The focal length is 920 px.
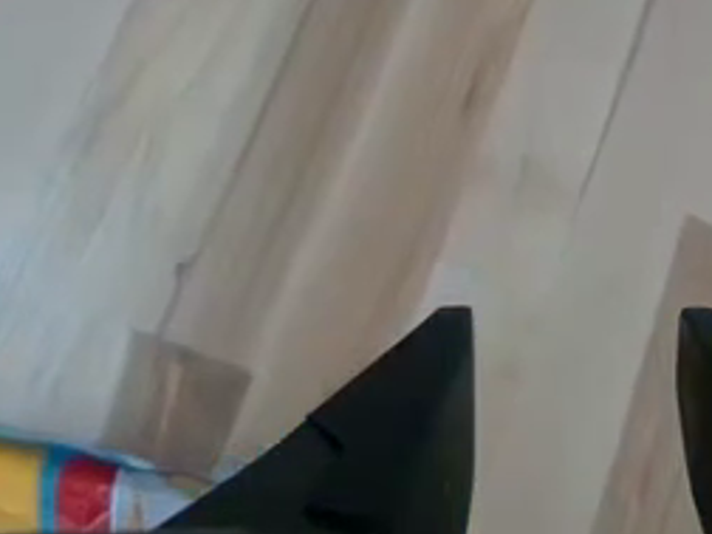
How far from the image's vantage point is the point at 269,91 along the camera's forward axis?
32.5 centimetres

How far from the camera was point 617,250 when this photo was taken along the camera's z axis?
1.111 ft

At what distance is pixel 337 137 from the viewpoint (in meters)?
0.327

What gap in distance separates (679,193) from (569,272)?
0.058 m

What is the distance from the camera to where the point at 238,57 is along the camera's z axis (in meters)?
0.325

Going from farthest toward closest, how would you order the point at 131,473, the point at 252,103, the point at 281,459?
the point at 252,103
the point at 131,473
the point at 281,459

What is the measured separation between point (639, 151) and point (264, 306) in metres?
0.155

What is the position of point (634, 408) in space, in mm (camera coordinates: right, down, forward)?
(103, 52, 331)

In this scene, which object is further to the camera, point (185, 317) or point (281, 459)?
point (185, 317)

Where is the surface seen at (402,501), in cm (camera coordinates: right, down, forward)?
(0.4, 1.6, 6.6)

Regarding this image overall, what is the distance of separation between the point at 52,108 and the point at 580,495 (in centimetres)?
22.2

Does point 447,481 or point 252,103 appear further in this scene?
point 252,103

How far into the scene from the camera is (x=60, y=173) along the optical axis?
31.0 cm

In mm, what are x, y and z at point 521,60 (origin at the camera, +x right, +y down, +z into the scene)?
(64, -79, 343)

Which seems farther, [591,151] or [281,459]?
[591,151]

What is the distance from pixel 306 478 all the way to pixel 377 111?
272 millimetres

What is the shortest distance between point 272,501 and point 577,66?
311mm

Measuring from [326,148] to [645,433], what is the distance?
0.155 m

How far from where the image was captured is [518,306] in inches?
12.96

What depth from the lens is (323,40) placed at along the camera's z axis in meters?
0.331

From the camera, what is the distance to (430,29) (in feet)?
1.109

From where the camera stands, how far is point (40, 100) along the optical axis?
0.312 metres

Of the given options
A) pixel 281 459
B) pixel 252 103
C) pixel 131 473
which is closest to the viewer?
pixel 281 459
